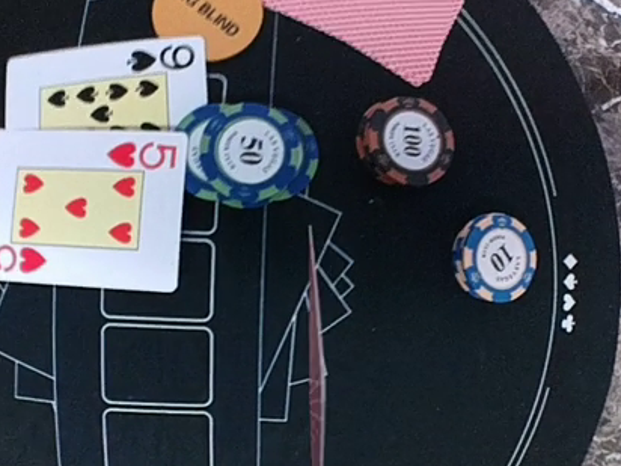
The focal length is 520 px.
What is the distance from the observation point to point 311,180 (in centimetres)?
21.9

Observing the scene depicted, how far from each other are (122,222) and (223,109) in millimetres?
60

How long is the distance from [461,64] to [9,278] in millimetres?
229

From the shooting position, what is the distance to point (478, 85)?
9.56 inches

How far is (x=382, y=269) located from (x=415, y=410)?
6.7 centimetres

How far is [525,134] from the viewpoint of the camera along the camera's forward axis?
0.247m

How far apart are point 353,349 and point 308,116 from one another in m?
0.102

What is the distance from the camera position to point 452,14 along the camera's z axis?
0.243 metres

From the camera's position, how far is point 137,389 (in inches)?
7.72

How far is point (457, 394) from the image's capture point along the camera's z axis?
0.228 meters

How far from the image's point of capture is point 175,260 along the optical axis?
0.197m

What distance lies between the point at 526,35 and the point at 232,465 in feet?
0.860

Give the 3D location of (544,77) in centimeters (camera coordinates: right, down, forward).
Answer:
(12.7, -8.6, 25.4)

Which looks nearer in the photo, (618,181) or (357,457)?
(357,457)

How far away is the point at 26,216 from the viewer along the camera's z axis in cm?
18.9

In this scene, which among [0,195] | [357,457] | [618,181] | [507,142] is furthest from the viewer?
[618,181]

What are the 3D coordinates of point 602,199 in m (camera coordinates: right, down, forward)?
(0.162, -0.021, 0.257)

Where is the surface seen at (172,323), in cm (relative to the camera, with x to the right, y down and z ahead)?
(-5.6, 3.6, 20.2)

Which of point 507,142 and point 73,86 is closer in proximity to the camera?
point 73,86

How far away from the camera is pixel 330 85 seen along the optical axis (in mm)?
225

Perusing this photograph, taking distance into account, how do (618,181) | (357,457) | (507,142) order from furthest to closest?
1. (618,181)
2. (507,142)
3. (357,457)

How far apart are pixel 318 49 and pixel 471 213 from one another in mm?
104

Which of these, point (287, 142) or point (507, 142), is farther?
point (507, 142)
